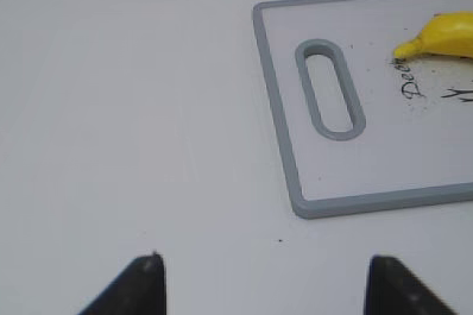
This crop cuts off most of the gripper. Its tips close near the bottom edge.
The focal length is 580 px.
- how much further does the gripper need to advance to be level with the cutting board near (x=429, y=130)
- 12.2 inches.
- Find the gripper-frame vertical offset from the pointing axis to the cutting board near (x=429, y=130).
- Down 2.7 inches.
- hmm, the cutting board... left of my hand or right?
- Right.
